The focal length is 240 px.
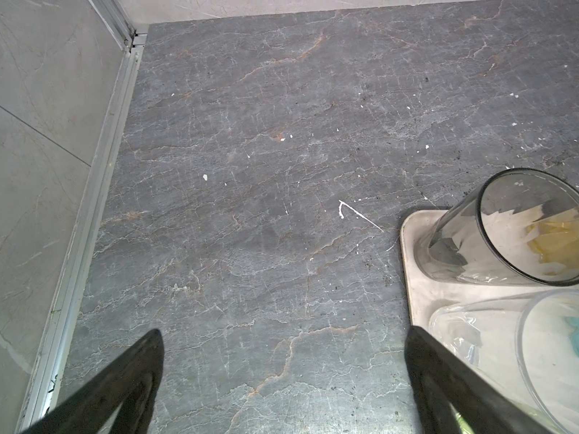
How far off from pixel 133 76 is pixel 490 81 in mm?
615

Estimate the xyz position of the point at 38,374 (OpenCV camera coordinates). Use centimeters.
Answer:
(-33.5, 19.6, 32.9)

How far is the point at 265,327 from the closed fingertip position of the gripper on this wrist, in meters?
0.22

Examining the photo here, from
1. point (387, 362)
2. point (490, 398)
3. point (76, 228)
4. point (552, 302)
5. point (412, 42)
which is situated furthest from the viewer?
point (412, 42)

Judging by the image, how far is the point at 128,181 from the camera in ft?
1.21

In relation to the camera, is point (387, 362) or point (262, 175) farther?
point (262, 175)

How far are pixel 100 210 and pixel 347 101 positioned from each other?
0.41 m

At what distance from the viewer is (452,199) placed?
0.34m

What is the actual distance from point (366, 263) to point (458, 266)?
104 millimetres

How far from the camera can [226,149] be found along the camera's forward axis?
374mm

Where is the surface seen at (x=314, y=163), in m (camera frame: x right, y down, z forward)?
(0.037, -0.075, 0.360)

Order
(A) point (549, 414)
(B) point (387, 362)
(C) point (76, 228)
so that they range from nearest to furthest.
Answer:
(A) point (549, 414)
(B) point (387, 362)
(C) point (76, 228)

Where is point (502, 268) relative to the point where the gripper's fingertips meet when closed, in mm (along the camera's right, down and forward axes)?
(154, -13, 81)

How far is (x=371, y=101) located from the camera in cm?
38.8

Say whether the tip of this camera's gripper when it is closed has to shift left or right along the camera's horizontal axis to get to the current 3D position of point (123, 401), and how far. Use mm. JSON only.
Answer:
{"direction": "left", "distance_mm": 50}

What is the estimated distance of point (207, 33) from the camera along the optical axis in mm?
452

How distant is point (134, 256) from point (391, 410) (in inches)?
14.05

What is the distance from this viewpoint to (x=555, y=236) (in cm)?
20.5

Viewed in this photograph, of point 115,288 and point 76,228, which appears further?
point 76,228

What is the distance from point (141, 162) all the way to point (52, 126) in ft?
0.46

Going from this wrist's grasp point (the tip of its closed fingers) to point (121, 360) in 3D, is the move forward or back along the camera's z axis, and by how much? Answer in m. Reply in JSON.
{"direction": "back", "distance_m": 0.020}

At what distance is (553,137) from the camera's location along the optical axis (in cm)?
35.6

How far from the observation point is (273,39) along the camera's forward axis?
438 millimetres

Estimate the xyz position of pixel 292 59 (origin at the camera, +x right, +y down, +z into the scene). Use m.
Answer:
(0.005, -0.263, 0.422)

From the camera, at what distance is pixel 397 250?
1.047 feet

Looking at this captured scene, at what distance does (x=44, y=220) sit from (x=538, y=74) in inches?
31.29
